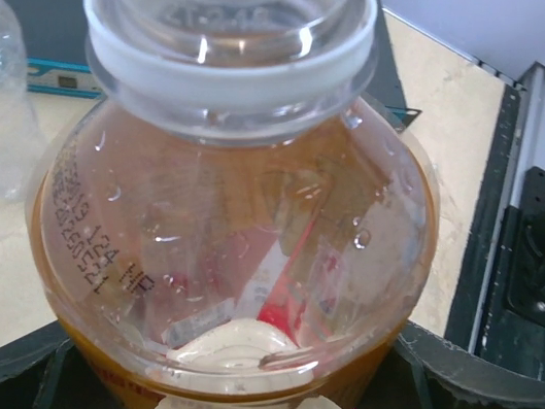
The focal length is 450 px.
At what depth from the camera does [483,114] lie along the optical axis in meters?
0.584

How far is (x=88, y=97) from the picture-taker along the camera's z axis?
43.2 centimetres

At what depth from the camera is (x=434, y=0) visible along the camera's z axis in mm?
641

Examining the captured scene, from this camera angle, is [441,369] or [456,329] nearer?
[441,369]

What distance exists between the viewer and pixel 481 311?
44.8 cm

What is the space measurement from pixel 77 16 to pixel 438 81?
1.427ft

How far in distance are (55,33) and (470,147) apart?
47.3cm

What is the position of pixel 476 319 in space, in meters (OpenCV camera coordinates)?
(0.204, 0.115, 0.442)

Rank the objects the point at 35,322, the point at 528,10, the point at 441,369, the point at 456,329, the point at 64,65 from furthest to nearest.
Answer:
the point at 528,10, the point at 456,329, the point at 64,65, the point at 35,322, the point at 441,369

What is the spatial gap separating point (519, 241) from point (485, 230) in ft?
0.119

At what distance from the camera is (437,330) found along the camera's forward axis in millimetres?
425

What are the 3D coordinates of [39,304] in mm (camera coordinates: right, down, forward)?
(-181, 78, 340)

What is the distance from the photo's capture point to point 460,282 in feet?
1.501

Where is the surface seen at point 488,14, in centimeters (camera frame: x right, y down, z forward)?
(30.2, -26.4, 62.5)

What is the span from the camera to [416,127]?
53.8 centimetres

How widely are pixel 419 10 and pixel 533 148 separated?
25.9cm

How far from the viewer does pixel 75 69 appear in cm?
39.7

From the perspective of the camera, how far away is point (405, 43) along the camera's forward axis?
60.4 cm

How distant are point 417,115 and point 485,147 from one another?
125 millimetres

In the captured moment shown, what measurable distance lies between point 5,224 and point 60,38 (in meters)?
0.174

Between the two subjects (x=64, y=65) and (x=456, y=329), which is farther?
(x=456, y=329)

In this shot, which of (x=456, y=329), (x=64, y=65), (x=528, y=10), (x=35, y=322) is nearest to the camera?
(x=35, y=322)
